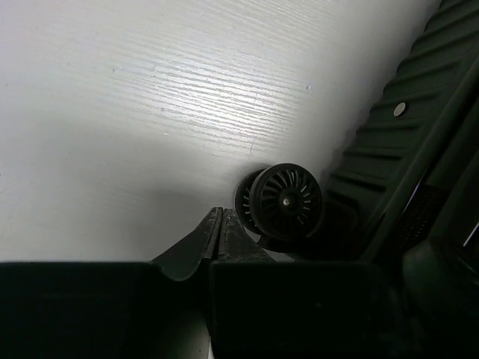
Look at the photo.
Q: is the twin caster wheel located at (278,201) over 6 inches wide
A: Nope
